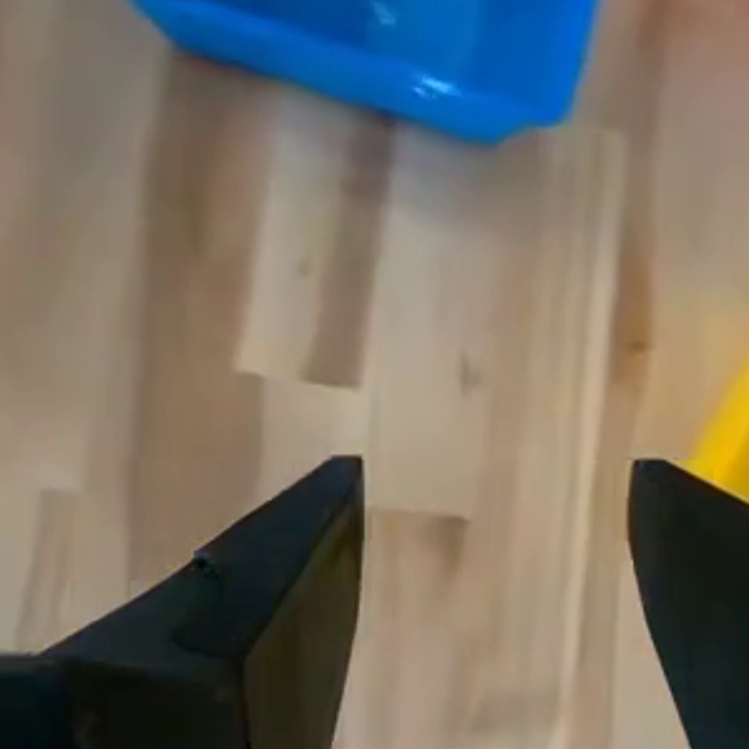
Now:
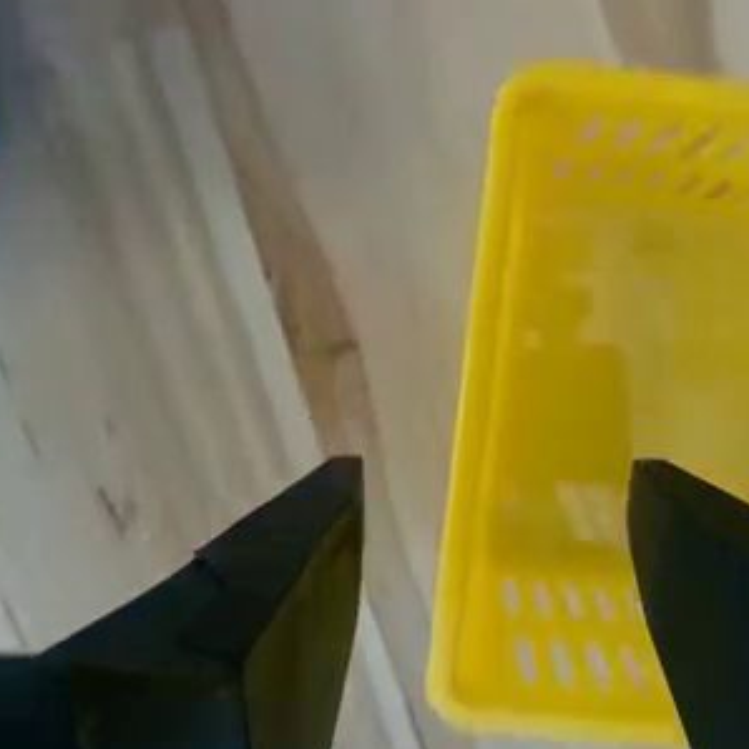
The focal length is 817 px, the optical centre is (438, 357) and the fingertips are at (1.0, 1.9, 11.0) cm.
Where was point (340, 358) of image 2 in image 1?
[637, 352]
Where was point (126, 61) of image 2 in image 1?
[589, 139]
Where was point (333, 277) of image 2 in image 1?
[651, 305]
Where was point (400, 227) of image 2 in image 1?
[700, 294]
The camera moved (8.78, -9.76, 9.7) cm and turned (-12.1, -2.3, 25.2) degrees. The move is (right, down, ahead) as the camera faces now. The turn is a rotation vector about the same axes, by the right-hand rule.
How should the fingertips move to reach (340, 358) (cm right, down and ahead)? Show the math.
In image 1: (637, 352)
Lens distortion: small
With the camera's turn undone = (637, 352) rotated by (12.1, 2.3, -25.2) degrees = (618, 84)
Disparity in x = 618 - 340 = 278 px
Pixels from centre = 618 - 438 = 180 px
Depth = (focal length · move right - pixels from centre · move ahead) / disparity = (817 · 8.78 - 180 · 9.7) / 278 = (7173.26 - 1746) / 278 = 5427.26 / 278 = 19.5 cm
Right of the camera = (x - centre x) · depth / focal length = (340 - 438) · 19.5 / 817 = -2.3 cm
Down from the camera = (y - centre y) · depth / focal length = (358 - 357) · 19.5 / 817 = 0.0 cm
Offset = (right, down, depth) - fingertips = (-2.3, 0.0, 19.5) - (1.0, 1.9, 11.0) = (-3.3, -1.9, 8.5) cm
Between the fingers? no
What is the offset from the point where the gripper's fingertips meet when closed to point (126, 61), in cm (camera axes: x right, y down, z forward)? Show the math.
In image 1: (589, 139)
Lens distortion: small
With the camera's turn undone = (589, 139) rotated by (12.1, 2.3, -25.2) degrees = (480, -114)
Disparity in x = 480 - 126 = 354 px
Pixels from centre = 480 - 438 = 42 px
Depth = (focal length · move right - pixels from centre · move ahead) / disparity = (817 · 8.78 - 42 · 9.7) / 354 = (7173.26 - 407.4) / 354 = 6765.86 / 354 = 19.1 cm
Right of the camera = (x - centre x) · depth / focal length = (126 - 438) · 19.1 / 817 = -7.3 cm
Down from the camera = (y - centre y) · depth / focal length = (61 - 357) · 19.1 / 817 = -6.9 cm
Offset = (right, down, depth) - fingertips = (-7.3, -6.9, 19.1) - (1.0, 1.9, 11.0) = (-8.3, -8.8, 8.1) cm
Between the fingers? no
